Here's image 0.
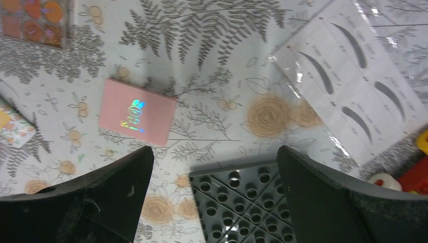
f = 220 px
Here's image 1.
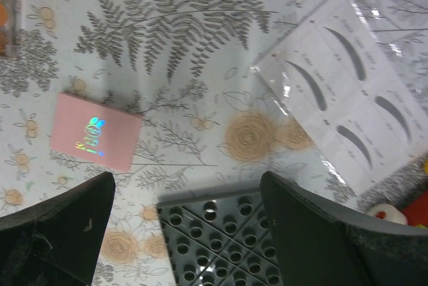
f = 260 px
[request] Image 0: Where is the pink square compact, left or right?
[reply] Left
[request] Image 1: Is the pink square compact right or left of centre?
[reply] Left
